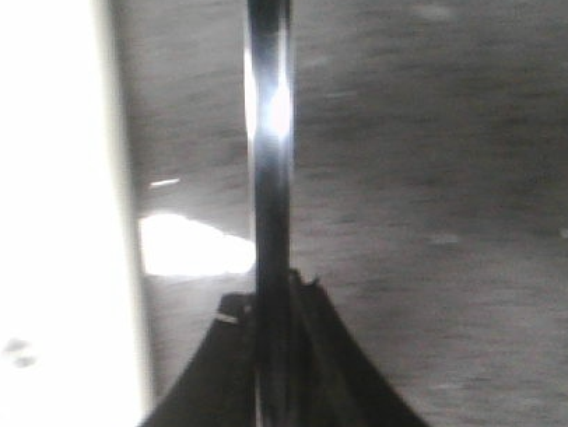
Operator: Of point [507, 136] and point [258, 62], which has the smaller depth? Format: JSON
Robot: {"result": "point [258, 62]"}
Operator: Distance of point [122, 231] from the lens (centimetres)? Format: JSON
Robot: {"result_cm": 21.3}
Operator: depth of point [330, 126]
[centimetres] Format: JSON
Robot: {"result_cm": 21.0}
Operator: For this image, determine the depth of point [34, 321]. [centimetres] Format: JSON
Robot: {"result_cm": 21.9}
Operator: I'd like the distance from the camera to point [437, 192]. [centimetres] Format: JSON
Robot: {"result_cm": 21.4}
Operator: distance camera point [98, 317]
[centimetres] Format: JSON
Robot: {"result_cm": 21.9}
Operator: what is distance between point [258, 62] and point [34, 321]
[centimetres] Format: JSON
Robot: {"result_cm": 16.1}
